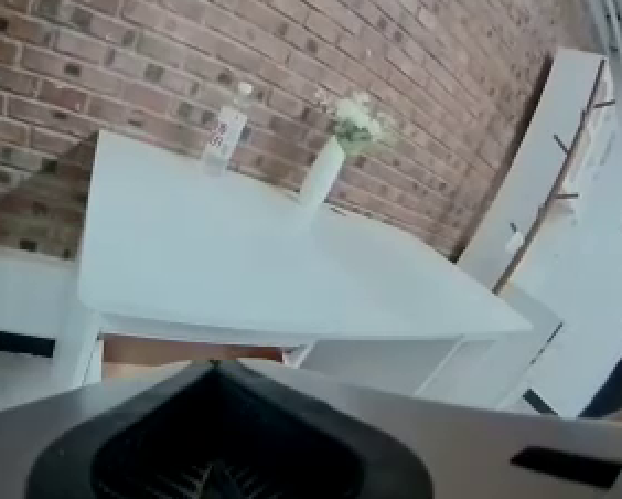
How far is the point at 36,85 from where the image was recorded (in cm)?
48.3

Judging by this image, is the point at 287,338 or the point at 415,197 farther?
the point at 415,197

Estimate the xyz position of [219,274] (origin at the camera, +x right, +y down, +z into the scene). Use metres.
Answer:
(-0.104, 0.031, 0.377)

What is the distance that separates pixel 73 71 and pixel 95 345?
0.586m

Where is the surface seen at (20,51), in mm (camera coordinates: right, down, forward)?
(-568, -399, 428)

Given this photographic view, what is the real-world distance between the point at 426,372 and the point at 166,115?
0.911 meters

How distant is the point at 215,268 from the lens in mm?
384

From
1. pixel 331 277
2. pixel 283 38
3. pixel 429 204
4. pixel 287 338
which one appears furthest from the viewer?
pixel 429 204

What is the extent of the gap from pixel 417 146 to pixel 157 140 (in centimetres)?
94.7

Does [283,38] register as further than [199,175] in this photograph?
Yes

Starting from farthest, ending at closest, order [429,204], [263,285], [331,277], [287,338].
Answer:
[429,204] → [331,277] → [287,338] → [263,285]

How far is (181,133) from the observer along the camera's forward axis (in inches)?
28.98

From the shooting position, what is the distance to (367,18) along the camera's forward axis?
84.8 centimetres

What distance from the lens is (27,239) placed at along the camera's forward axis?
64.4cm

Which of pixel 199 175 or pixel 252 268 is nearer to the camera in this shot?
pixel 252 268

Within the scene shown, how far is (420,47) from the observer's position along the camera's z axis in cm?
101.0

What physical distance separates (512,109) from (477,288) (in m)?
0.990

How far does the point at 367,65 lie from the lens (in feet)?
3.058

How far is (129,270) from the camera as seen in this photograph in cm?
28.2

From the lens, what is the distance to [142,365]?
17.37 inches

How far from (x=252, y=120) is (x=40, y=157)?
544mm

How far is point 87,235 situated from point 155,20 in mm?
565

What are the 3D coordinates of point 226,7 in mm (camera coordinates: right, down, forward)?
(-166, -555, 628)
